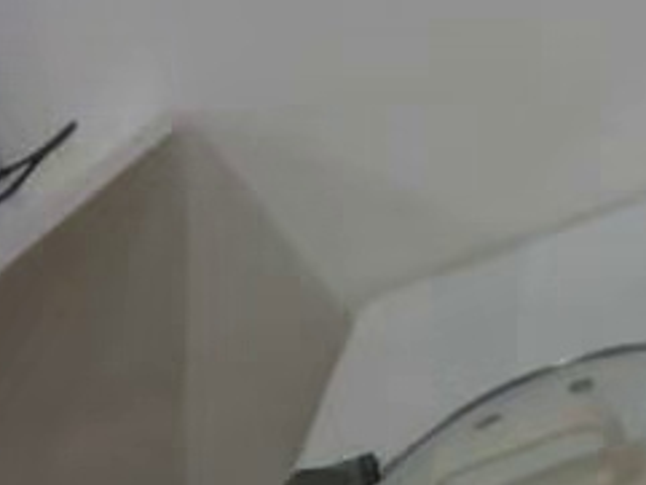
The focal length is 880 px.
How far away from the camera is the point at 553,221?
662mm

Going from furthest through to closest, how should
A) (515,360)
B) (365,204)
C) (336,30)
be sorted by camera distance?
(365,204), (336,30), (515,360)

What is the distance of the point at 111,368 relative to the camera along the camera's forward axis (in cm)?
81.4

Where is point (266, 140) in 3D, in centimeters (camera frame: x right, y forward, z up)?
(-3.9, 69.8, 7.7)

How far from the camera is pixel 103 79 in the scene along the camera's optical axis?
0.710 metres

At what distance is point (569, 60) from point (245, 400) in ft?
1.346

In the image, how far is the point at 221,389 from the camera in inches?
31.79

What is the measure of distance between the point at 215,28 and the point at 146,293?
23.2 cm

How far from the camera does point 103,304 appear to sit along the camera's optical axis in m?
0.787

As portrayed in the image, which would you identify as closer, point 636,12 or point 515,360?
point 515,360

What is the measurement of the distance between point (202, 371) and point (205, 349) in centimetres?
2.3

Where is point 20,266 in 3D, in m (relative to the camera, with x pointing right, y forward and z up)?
(-0.239, 0.785, -0.020)

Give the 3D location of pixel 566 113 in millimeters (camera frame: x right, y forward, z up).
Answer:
(178, 627, 95)

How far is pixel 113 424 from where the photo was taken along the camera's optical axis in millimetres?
840

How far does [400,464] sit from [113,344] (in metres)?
0.388

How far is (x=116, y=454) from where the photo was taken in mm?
854

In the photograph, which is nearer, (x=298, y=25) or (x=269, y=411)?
(x=298, y=25)

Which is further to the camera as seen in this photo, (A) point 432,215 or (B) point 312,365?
(B) point 312,365

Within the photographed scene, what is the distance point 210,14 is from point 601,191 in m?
0.313

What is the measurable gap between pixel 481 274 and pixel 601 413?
320 millimetres

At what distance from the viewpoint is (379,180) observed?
68.8 cm

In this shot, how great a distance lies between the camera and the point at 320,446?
1.815ft

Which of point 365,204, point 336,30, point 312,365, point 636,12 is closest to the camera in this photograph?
point 636,12
